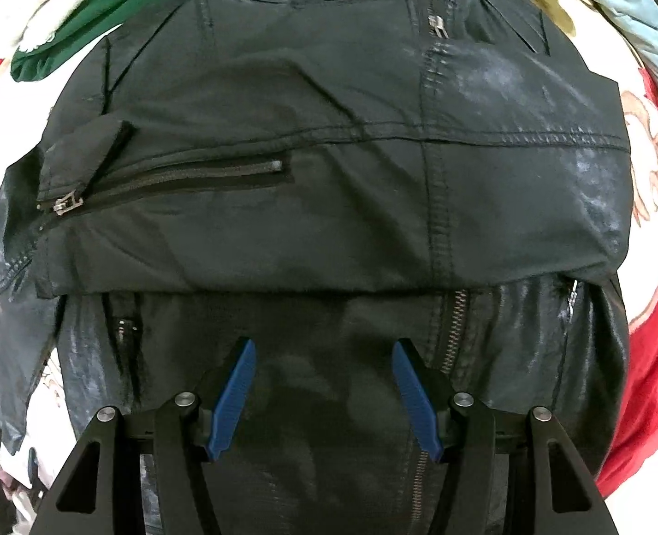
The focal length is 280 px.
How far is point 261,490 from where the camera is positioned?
0.13 m

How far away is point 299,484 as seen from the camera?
0.419 feet

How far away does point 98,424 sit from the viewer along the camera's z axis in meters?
0.05

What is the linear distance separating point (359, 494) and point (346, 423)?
0.05 m

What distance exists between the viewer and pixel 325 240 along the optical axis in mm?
130

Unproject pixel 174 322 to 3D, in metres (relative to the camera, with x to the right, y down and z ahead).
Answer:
(-0.084, 0.030, 0.138)

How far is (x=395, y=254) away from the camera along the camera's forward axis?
12.5 centimetres

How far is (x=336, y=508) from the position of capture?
0.12 m

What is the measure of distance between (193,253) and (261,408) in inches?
3.37

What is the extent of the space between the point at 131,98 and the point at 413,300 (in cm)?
22.5

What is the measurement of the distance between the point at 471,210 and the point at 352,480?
0.496ft

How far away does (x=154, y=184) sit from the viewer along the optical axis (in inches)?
5.25

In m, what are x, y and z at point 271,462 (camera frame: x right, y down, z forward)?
(-0.031, 0.107, 0.129)

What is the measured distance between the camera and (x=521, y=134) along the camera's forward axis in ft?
0.37

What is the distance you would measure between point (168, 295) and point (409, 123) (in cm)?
15.3

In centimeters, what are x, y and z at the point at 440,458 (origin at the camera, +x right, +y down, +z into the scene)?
(3.0, 5.0, 6.0)

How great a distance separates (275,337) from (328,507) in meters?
0.11

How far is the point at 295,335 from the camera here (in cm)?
13.2
